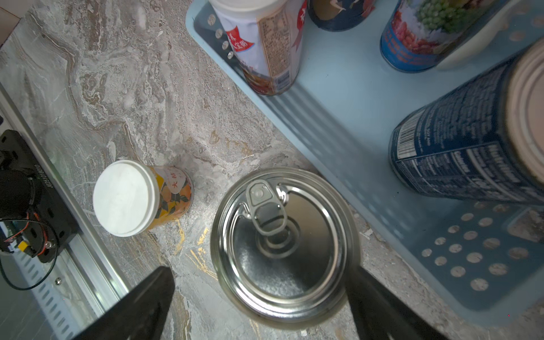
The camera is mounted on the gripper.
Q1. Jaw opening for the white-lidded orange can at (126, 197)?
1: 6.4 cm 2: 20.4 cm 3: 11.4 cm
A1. 1

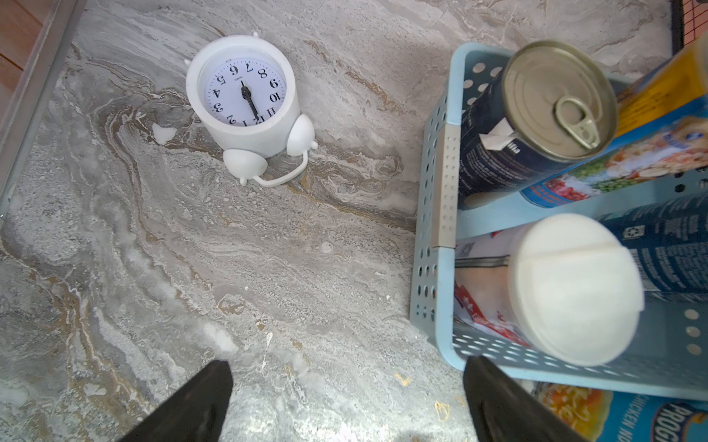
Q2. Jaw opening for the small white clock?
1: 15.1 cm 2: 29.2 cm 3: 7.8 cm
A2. 3

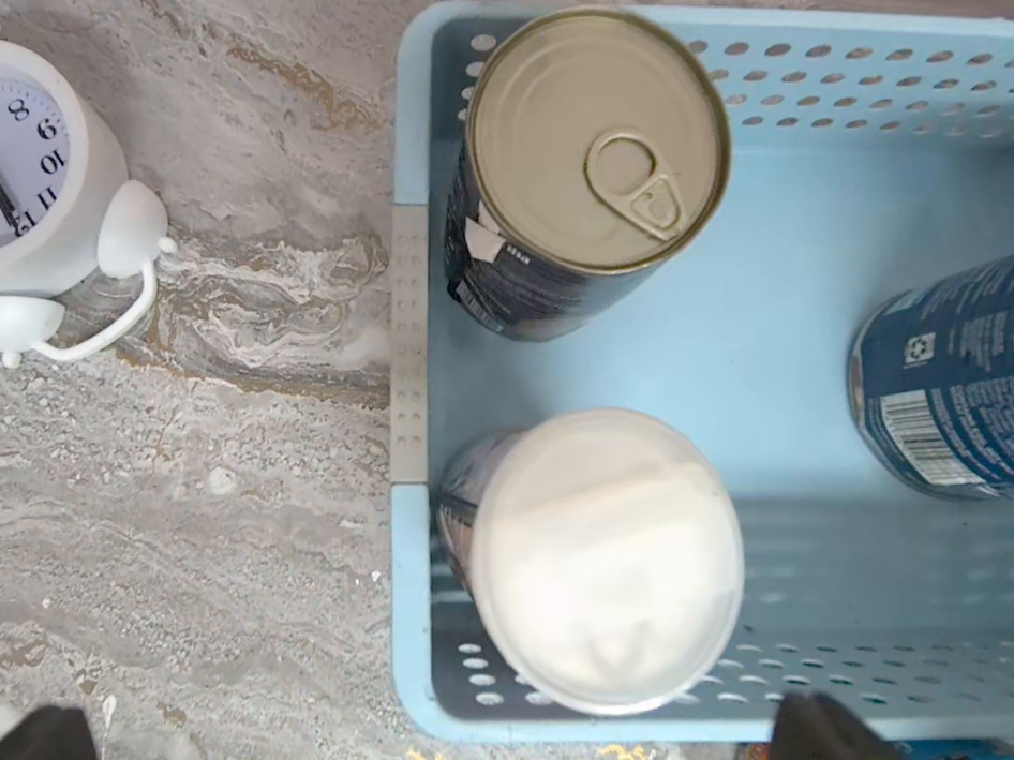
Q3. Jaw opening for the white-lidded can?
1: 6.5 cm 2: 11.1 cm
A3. 1

